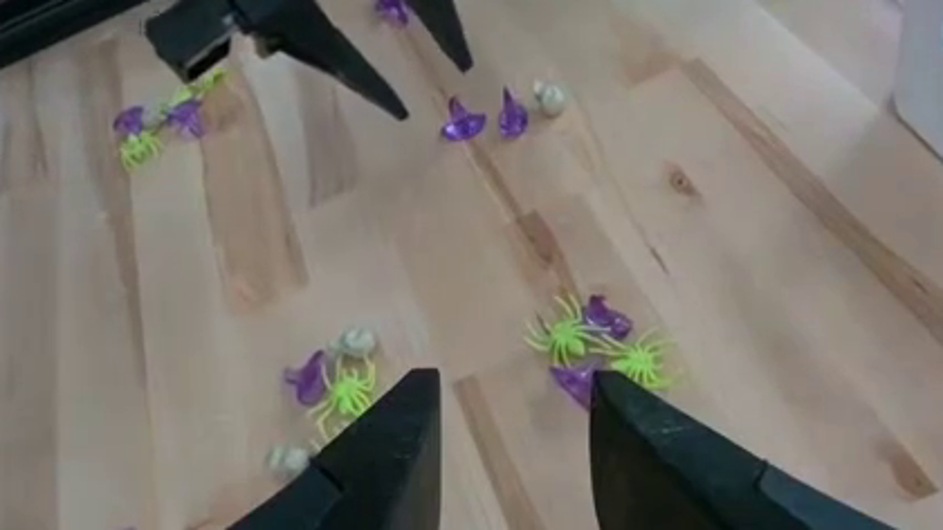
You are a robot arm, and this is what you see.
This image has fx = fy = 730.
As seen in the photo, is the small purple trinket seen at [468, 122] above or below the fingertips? above
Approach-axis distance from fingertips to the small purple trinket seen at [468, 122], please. 28.7 centimeters
